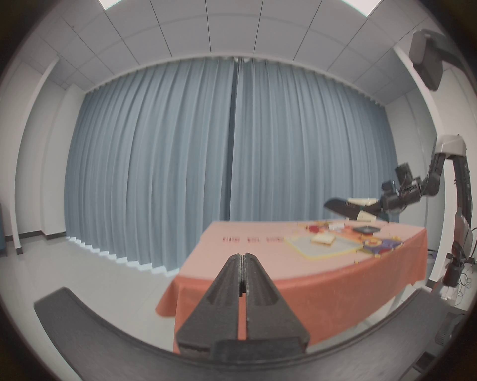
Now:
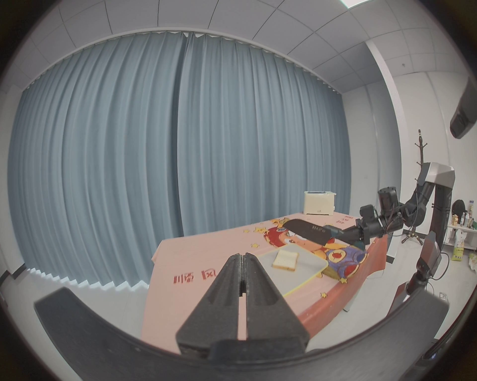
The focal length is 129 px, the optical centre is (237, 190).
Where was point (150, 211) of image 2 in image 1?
[203, 205]
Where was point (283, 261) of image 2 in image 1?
[320, 238]
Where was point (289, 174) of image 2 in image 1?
[334, 186]
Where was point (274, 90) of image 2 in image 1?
[317, 106]
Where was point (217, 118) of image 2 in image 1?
[267, 131]
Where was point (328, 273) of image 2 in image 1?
[363, 250]
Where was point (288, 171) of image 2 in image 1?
[333, 182]
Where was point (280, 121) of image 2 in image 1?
[324, 134]
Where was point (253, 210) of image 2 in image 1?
[296, 215]
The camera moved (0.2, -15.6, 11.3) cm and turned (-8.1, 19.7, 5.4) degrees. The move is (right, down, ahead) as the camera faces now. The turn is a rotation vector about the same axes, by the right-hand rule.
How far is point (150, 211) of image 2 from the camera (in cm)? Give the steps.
Match in image 1: (203, 205)
Lens distortion: too large to triangulate
Depth ~ 97.7 cm
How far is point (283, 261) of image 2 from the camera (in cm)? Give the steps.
Match in image 1: (320, 238)
Lens distortion: too large to triangulate
Depth ~ 40.0 cm
